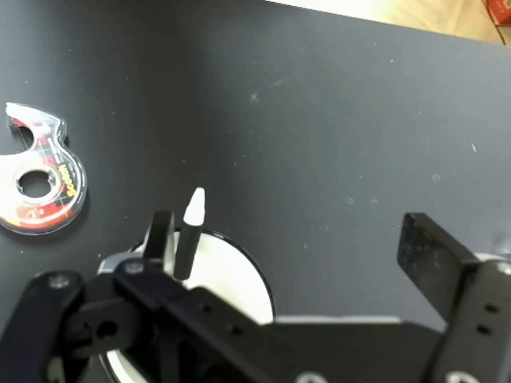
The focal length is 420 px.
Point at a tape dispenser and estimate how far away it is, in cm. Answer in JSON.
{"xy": [30, 215], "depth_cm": 27.5}
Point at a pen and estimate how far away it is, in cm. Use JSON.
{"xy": [189, 238], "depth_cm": 22.0}
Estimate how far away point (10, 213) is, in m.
0.271
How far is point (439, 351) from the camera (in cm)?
7.6
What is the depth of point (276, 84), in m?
0.406
